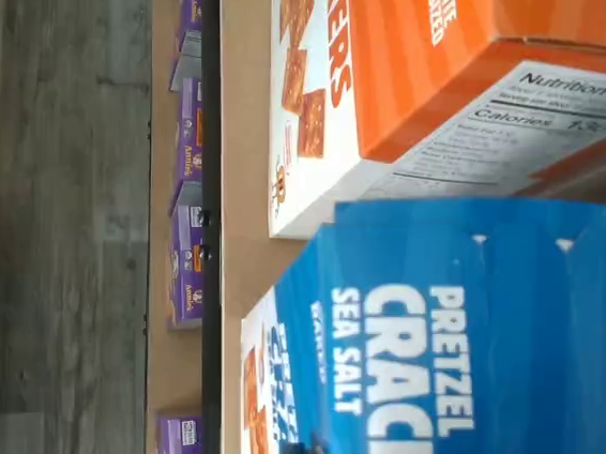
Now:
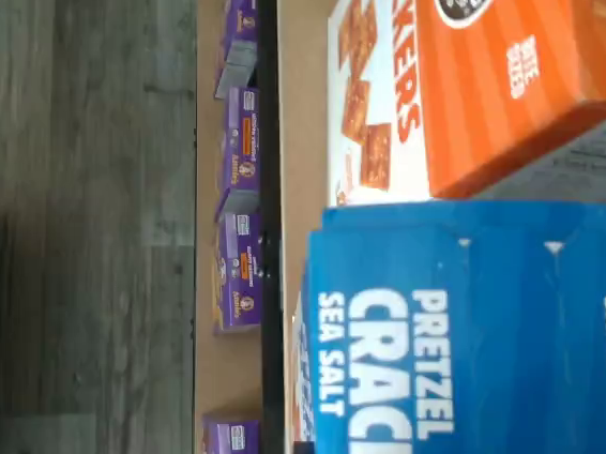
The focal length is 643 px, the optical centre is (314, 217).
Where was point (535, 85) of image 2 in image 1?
[454, 28]
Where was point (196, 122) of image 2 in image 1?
[150, 115]
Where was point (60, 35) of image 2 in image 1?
[10, 25]
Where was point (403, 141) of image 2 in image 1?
[335, 105]
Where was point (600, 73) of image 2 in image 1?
[513, 9]
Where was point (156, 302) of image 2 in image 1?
[108, 298]
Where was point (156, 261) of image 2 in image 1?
[109, 257]
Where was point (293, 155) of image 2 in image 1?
[234, 131]
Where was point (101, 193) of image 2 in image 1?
[51, 186]
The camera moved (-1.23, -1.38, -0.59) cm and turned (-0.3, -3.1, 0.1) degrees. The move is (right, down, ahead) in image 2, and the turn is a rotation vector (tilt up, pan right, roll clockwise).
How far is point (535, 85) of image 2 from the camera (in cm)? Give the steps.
In image 1: (454, 28)
Lens distortion: small
With the camera's turn undone = (454, 28) rotated by (0.3, 3.1, -0.1) degrees = (491, 21)
Shift in y = 21 − 85 = -64 px
Pixels from centre = 21 − 217 = -196 px
Depth = (focal length × move down − pixels from centre × move ahead) / shift = (643 × (-1.38) − (-196) × (-0.59)) / (-64) = (-887.34 − 115.64) / (-64) = -1002.98 / (-64) = 15.7 cm
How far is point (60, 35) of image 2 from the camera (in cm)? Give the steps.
In image 1: (10, 25)
Lens distortion: small
With the camera's turn undone = (10, 25) rotated by (0.3, 3.1, -0.1) degrees = (51, 26)
Shift in x = 51 − 60 = -9 px, too small to triangulate
Depth ≈ 106.8 cm
